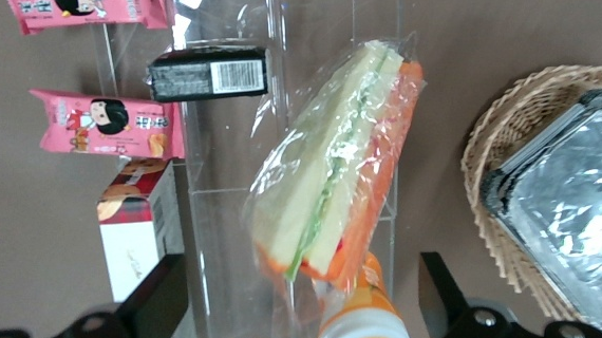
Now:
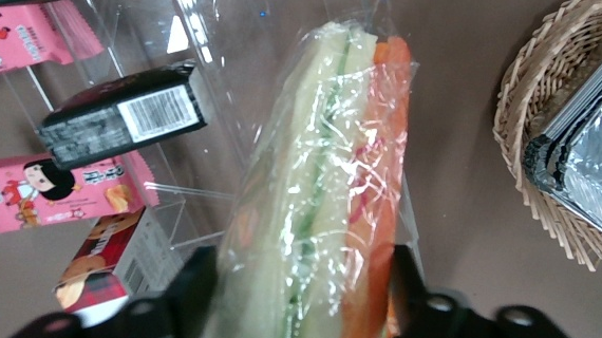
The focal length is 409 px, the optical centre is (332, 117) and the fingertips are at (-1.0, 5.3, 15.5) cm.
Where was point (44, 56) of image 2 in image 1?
[139, 18]
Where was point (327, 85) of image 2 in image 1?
[369, 75]
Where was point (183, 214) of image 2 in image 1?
[201, 173]
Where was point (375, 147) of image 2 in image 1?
[390, 121]
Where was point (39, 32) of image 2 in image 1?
[142, 0]
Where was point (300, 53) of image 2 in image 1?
[350, 55]
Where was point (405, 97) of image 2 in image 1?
[414, 100]
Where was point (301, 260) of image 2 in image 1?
[335, 169]
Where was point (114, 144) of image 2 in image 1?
[199, 91]
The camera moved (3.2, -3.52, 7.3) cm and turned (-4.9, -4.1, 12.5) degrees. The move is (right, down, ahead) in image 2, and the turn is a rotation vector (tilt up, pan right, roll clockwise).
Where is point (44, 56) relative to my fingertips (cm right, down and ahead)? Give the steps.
Same point in image 1: (139, 18)
Lens distortion: small
Without the rotation = (139, 18) rotated by (4.9, 4.1, -12.5) degrees = (150, 25)
Disparity in x = 150 - 44 = 106 px
Pixels from centre = 150 - 332 = -182 px
Depth = (focal length * move right - pixels from centre * move ahead) / disparity = (409 * 3.2 - (-182) * 7.3) / 106 = (1308.8 - (-1328.6)) / 106 = 2637.4 / 106 = 24.9 cm
Right of the camera ~ -17.8 cm
Down from the camera ~ -3.8 cm
Offset = (right, down, depth) - fingertips = (-17.8, -3.8, 24.9) - (-1.0, 5.3, 15.5) = (-16.8, -9.1, 9.4) cm
Between the fingers? no
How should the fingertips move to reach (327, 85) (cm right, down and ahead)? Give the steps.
Same point in image 1: (369, 75)
Lens distortion: small
Without the rotation = (369, 75) rotated by (4.9, 4.1, -12.5) degrees = (385, 29)
Disparity in x = 385 - 327 = 58 px
Pixels from centre = 385 - 332 = 53 px
Depth = (focal length * move right - pixels from centre * move ahead) / disparity = (409 * 3.2 - 53 * 7.3) / 58 = (1308.8 - 386.9) / 58 = 921.9 / 58 = 15.9 cm
Right of the camera = (x - centre x) * depth / focal length = (327 - 332) * 15.9 / 409 = -0.2 cm
Down from the camera = (y - centre y) * depth / focal length = (85 - 117) * 15.9 / 409 = -1.2 cm
Offset = (right, down, depth) - fingertips = (-0.2, -1.2, 15.9) - (-1.0, 5.3, 15.5) = (0.8, -6.5, 0.4) cm
Between the fingers? no
